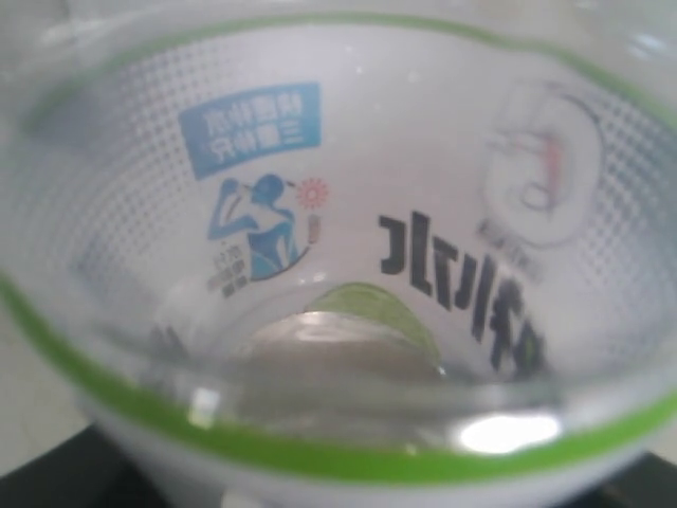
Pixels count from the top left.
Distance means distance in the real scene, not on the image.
Could you work out the distance between point (59,425) and point (44,417)? Reply in plain English. ~5 mm
Give the depth of point (59,425) relative to the camera. Reply in plain English. It's roughly 157 mm from the lens.
How far from the camera would you say point (44,417) is? Reply in plain English. I'd estimate 157 mm.
What depth would a depth sensor at the camera report for point (54,412)? Reply in plain English. Point (54,412) sits about 159 mm away.
I want to know how far point (48,425) is from the camera. Reply in plain English. I'd estimate 156 mm.
Is the camera more than 60 mm away from point (30,423)? yes
Work out how far point (30,421) is from the camera's viewpoint. Reply in plain English. It's roughly 155 mm from the lens.
